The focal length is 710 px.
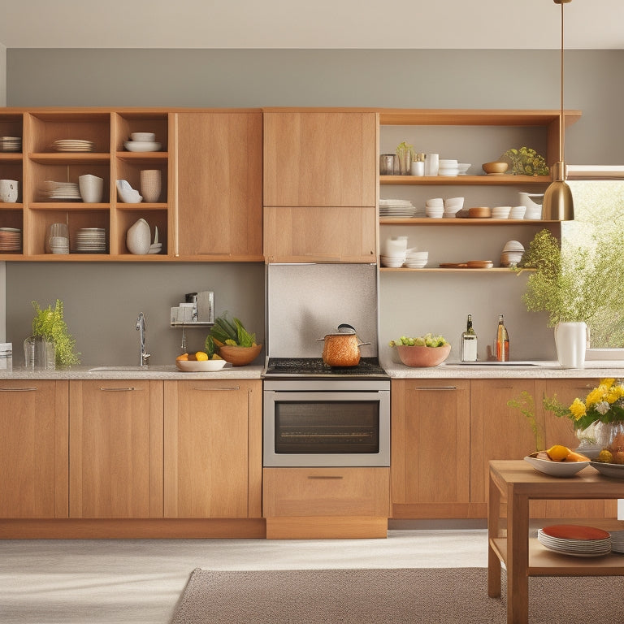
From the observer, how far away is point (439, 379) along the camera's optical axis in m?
3.87

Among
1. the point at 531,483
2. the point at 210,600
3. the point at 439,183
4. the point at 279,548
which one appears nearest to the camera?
the point at 531,483

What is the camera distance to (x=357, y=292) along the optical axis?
446 cm

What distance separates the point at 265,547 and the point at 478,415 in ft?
4.39

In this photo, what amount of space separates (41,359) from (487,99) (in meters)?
3.14

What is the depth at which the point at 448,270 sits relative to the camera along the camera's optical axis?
4285 millimetres

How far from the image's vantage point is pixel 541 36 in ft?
14.0

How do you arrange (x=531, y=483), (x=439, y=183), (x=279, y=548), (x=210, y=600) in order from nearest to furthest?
1. (x=531, y=483)
2. (x=210, y=600)
3. (x=279, y=548)
4. (x=439, y=183)

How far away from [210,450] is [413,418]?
110cm

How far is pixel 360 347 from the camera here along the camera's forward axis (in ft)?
14.5

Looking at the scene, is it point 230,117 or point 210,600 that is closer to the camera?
point 210,600

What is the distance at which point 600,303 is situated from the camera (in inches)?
167

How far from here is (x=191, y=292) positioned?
451 centimetres

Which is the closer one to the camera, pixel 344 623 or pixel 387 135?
pixel 344 623

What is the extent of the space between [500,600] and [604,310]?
2131mm

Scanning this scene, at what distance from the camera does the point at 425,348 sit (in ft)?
13.2

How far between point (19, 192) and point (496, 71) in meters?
3.05

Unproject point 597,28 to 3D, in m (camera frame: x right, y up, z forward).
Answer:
(1.67, 1.65, 4.16)

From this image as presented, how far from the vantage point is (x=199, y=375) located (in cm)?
383

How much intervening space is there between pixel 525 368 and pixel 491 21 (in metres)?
1.97

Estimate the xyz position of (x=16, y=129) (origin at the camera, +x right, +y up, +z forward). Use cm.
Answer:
(-183, 113, 442)

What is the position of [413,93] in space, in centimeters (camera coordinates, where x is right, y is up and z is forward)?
(63, 137, 448)
